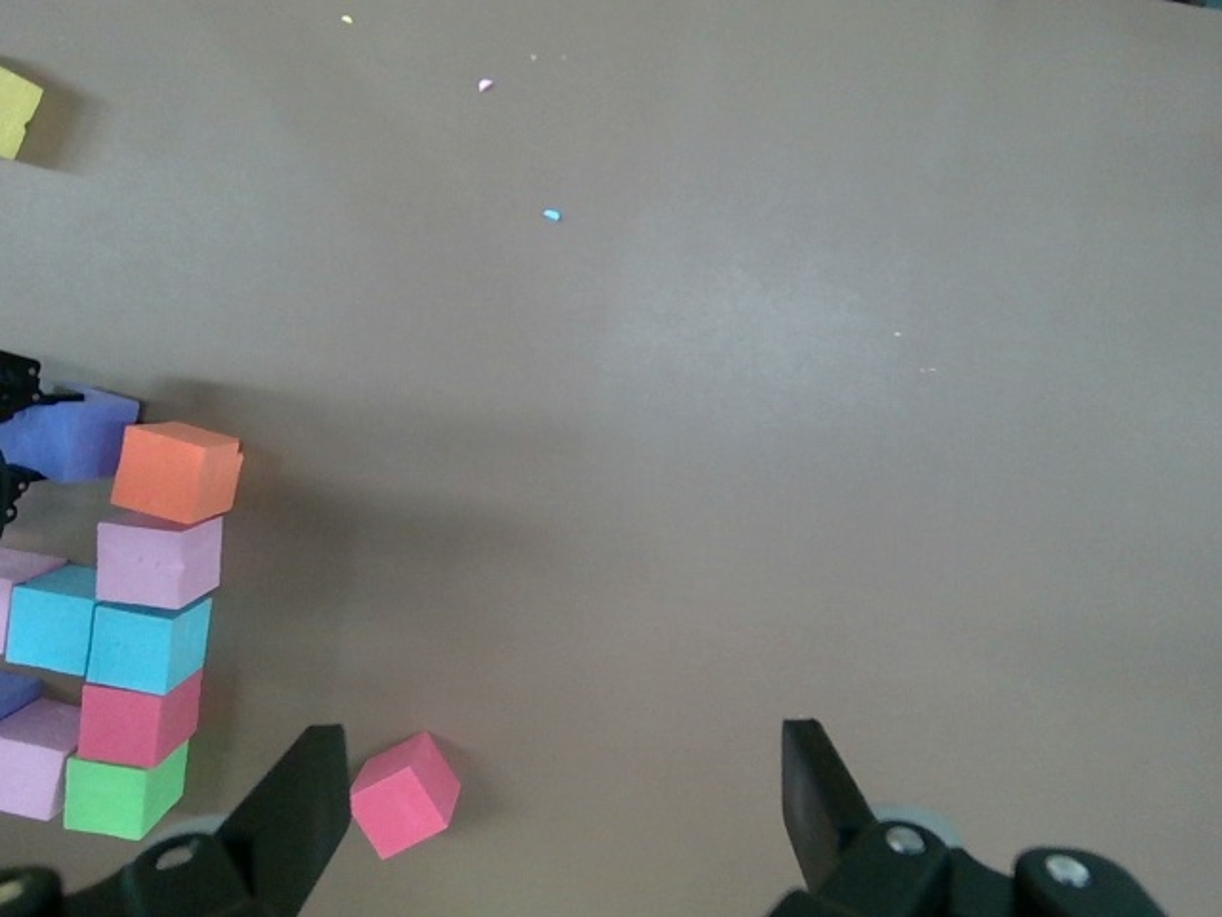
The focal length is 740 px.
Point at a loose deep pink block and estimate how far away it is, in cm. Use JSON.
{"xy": [401, 795], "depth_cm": 56.8}
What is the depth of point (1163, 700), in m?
0.625
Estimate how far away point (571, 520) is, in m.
0.601
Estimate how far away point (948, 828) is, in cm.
64.0
